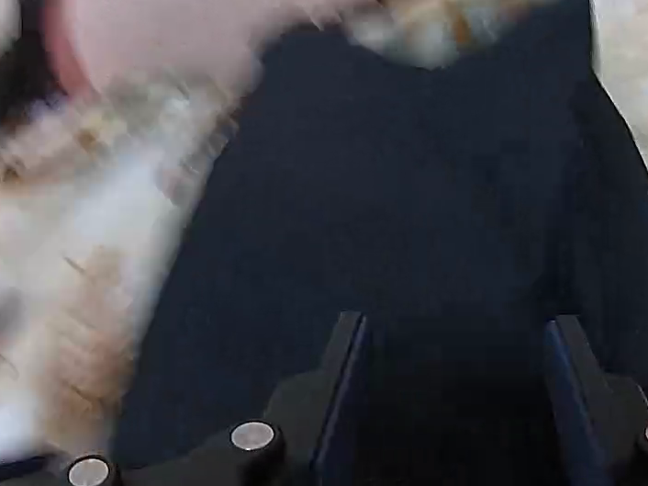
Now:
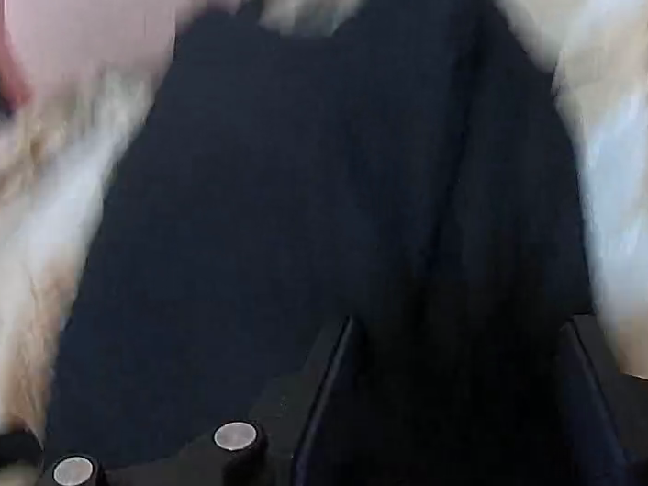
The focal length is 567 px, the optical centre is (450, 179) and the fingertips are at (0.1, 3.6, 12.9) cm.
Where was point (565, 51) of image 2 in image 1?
[636, 116]
